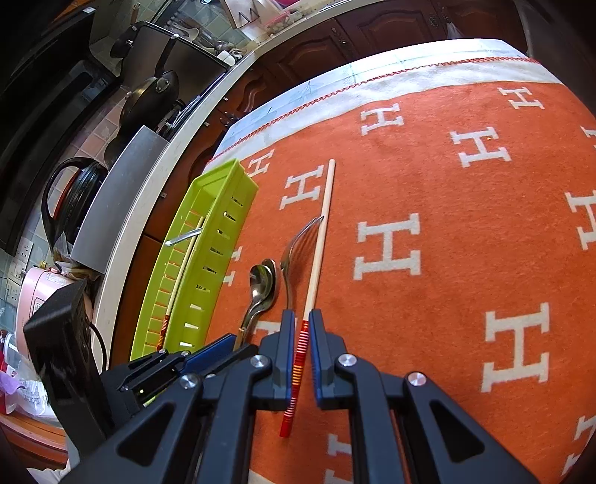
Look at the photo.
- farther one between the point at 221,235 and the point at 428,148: the point at 221,235
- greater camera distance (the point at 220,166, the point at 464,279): the point at 220,166
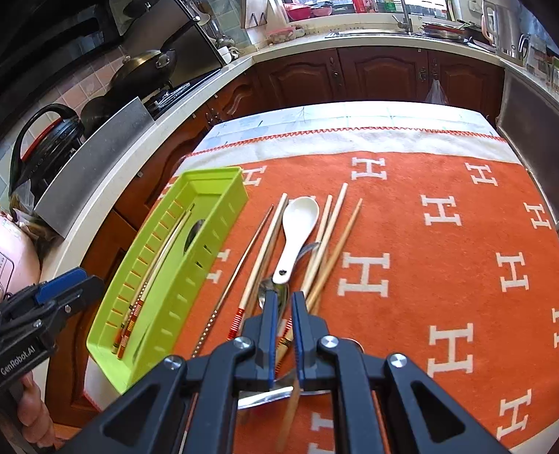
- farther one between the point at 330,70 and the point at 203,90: the point at 330,70
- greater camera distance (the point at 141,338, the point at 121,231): the point at 121,231
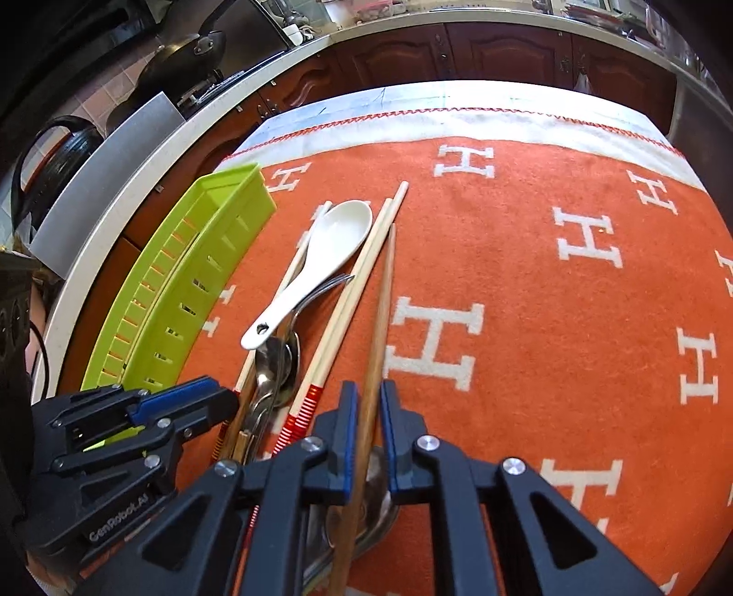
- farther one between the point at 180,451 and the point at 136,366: the point at 136,366
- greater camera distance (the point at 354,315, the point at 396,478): the point at 354,315
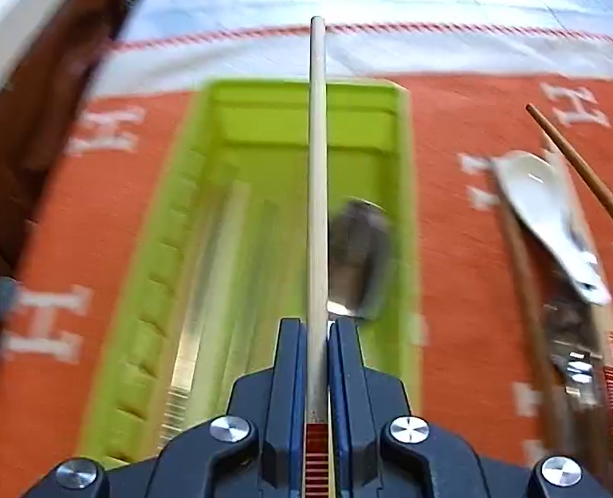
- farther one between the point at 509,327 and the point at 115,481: the point at 509,327
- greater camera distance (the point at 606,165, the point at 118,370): the point at 606,165
